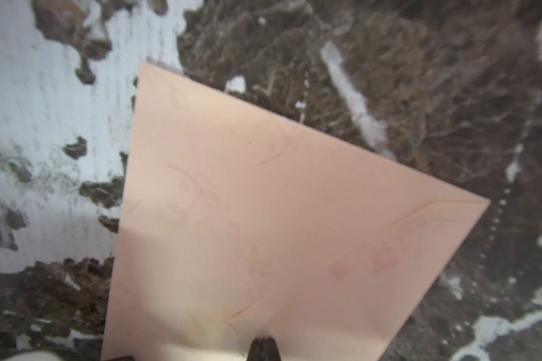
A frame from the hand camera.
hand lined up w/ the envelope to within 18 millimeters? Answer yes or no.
No.
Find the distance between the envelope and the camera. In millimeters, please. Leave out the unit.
79
